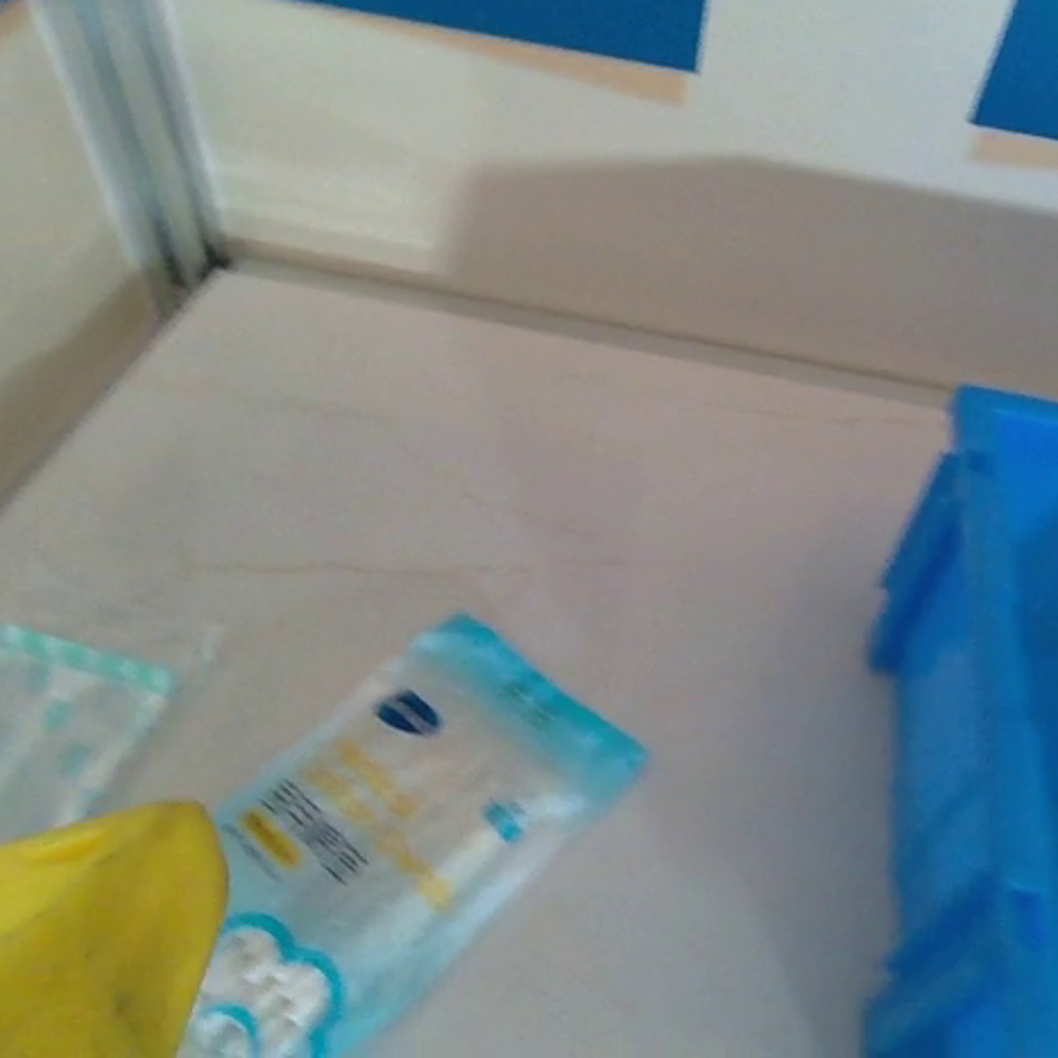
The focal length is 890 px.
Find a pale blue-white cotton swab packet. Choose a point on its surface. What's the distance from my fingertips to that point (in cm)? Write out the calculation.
Where the fingertips would meet: at (666, 844), depth ≈ 9.4 cm
Pale blue-white cotton swab packet: at (374, 843), depth ≈ 27.1 cm
Forward = object depth - fingertip depth = 27.1 - 9.4 = 17.7 cm
Right of the fingertips ≈ -8.6 cm
Down from the fingertips ≈ 6.6 cm
Straight-line distance = √(forward² + right² + down²) = √(17.7² + (-8.6)² + 6.6²) = 20.8 cm
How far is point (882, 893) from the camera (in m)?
0.29
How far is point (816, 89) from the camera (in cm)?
39.4
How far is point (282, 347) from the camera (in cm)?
43.5
